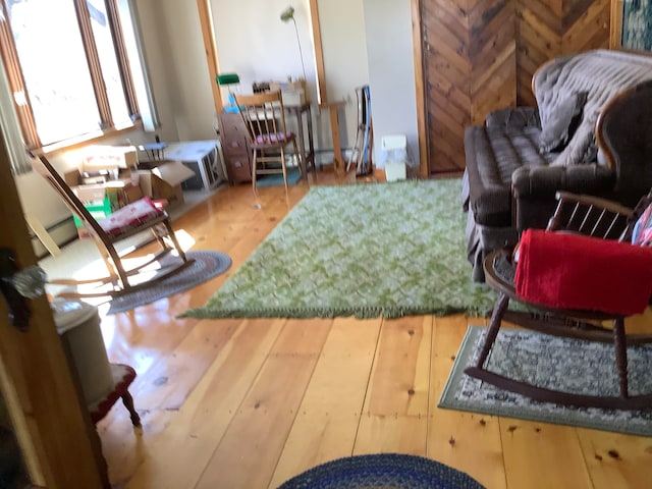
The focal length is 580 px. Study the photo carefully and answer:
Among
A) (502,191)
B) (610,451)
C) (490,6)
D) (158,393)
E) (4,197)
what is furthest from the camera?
(490,6)

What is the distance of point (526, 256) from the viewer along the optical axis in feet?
5.73

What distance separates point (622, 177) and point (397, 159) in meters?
2.67

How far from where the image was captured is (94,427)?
166 centimetres

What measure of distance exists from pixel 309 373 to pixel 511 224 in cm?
112

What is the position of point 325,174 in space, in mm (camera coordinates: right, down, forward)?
(-5, -665, 5551)

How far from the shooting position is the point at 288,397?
2098mm

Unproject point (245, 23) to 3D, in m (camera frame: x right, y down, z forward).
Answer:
(-0.79, -2.16, 5.69)

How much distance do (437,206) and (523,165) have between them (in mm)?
1021

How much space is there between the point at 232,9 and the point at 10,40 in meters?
2.30

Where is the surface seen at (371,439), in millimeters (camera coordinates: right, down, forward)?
(143, 616, 1838)

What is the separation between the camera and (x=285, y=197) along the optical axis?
16.0ft

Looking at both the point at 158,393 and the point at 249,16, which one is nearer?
the point at 158,393

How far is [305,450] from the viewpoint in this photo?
1.82 meters

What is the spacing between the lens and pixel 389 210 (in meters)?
4.14

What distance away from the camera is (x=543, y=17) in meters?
4.63

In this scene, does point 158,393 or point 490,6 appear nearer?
point 158,393

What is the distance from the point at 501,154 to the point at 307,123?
9.02 ft

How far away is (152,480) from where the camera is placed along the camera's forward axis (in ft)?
5.79

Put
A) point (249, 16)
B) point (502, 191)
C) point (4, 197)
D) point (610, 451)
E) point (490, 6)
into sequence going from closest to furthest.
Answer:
point (4, 197) → point (610, 451) → point (502, 191) → point (490, 6) → point (249, 16)

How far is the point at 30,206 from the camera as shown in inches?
157

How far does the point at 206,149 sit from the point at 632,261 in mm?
4384

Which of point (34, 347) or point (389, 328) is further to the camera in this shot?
point (389, 328)
